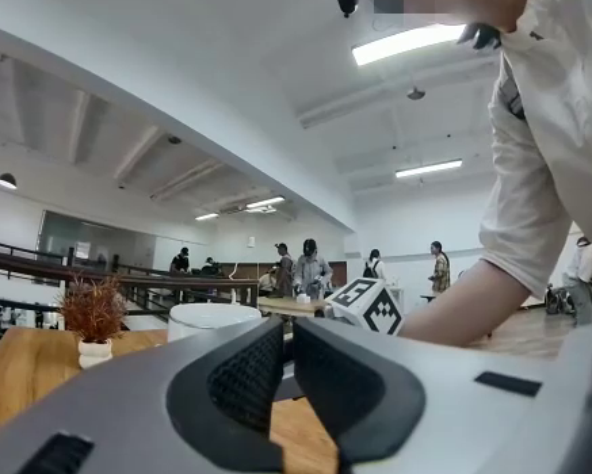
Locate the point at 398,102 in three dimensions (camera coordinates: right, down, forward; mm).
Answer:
(1570, -1983, 2522)

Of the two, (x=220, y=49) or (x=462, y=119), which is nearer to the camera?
(x=220, y=49)

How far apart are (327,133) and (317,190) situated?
44.77 inches

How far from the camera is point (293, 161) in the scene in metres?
2.85

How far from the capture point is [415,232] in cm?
453.1

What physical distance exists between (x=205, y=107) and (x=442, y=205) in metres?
5.11

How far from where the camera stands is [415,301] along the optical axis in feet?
14.43

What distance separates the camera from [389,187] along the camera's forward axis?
491.1 cm

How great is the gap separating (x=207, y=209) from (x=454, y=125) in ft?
21.44

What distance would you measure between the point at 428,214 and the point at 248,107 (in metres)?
4.50

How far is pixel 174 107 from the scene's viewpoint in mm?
1287

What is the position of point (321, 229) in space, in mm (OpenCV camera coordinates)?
(704, -200, 5558)

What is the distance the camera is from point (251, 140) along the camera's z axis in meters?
2.10

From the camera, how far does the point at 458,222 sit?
4075 mm

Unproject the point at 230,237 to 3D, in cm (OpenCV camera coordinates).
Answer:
(-208.3, 3.8, 637.7)

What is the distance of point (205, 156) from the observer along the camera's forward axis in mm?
4215

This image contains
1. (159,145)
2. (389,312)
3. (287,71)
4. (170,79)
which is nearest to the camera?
(389,312)

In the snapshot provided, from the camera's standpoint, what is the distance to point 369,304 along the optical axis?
22.8 cm

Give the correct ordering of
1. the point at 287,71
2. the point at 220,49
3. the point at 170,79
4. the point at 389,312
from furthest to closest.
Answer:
the point at 287,71, the point at 220,49, the point at 170,79, the point at 389,312

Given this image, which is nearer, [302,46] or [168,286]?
[168,286]

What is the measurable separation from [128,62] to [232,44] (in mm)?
1473

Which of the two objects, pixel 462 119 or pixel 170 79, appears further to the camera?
pixel 462 119

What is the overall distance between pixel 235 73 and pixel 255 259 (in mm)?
4896
